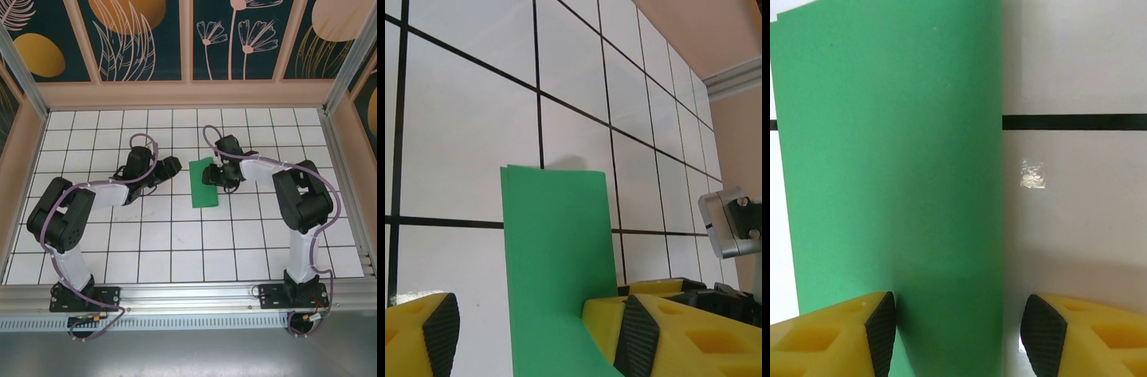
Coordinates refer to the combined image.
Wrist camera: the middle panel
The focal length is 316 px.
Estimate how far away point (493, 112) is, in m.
0.195
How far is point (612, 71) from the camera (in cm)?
32.7
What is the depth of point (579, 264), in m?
0.221
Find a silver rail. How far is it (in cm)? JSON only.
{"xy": [750, 68], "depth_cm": 62.1}
